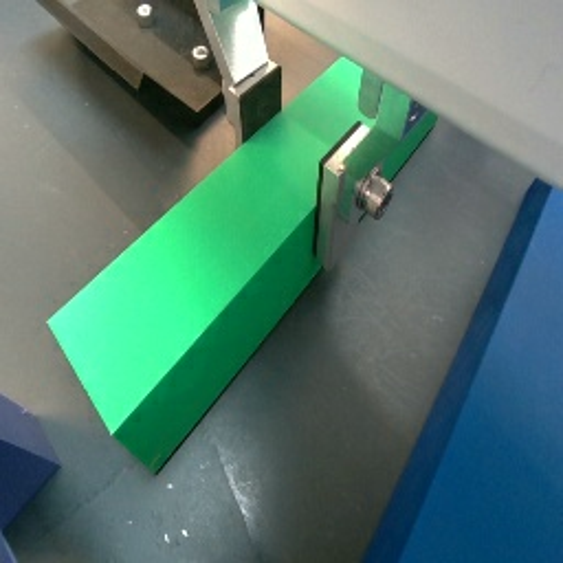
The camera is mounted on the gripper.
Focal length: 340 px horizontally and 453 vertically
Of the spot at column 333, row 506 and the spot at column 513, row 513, the spot at column 333, row 506 is lower.
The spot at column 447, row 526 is 3.6 centimetres above the table.
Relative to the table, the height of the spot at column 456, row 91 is 9.4 centimetres.
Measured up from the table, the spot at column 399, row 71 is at 9.1 centimetres.
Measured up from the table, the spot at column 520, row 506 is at 3.6 centimetres.
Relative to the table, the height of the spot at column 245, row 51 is 4.8 centimetres.
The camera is 13.2 centimetres above the table.
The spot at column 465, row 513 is 3.6 centimetres above the table.
